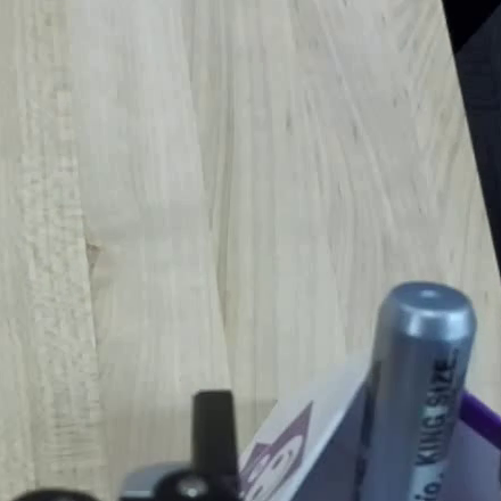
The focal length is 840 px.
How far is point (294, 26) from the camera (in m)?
0.310
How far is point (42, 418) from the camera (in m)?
0.250
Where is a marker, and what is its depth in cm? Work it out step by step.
Location: (427, 315)
Edge pixels: (359, 443), (447, 460)
Size in the image = sqrt((447 - 359)^2 + (460 - 443)^2) = 90 px
Physical size: about 2.0 cm
Depth = focal length * physical size / size in the image = 840 * 2.0 / 90 = 18.7 cm
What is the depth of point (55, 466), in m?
0.247
